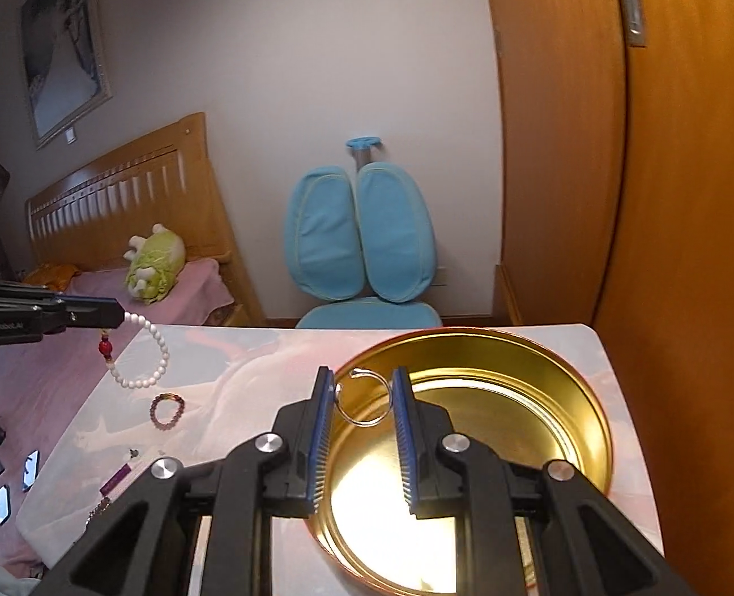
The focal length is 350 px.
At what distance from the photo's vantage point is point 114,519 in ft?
0.156

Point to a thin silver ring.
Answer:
(370,423)

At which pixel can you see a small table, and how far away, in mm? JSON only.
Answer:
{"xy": [225, 365], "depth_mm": 480}

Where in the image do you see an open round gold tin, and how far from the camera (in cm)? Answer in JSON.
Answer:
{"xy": [560, 399], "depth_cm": 30.6}

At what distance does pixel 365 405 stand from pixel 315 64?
110.6 cm

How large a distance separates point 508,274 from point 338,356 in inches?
36.71

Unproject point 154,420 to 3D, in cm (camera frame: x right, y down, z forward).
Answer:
(-29.8, 17.4, 40.0)

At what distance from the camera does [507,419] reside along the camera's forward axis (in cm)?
33.5

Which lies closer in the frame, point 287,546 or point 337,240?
point 287,546

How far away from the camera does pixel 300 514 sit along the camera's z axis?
69 mm

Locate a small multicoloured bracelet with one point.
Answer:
[167,411]

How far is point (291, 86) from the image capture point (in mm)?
1029

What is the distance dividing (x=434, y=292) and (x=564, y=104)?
1.033 metres

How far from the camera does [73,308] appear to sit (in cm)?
16.8

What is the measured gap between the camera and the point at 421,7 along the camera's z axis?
815mm

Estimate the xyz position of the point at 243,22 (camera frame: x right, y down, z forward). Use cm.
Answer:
(-44.2, -98.4, 89.0)

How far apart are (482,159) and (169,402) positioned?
1.152 meters

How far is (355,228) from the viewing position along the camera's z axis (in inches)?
38.99

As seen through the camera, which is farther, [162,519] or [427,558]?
[427,558]

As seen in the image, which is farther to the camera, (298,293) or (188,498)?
(298,293)

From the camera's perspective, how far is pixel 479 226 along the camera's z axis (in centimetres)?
125.2
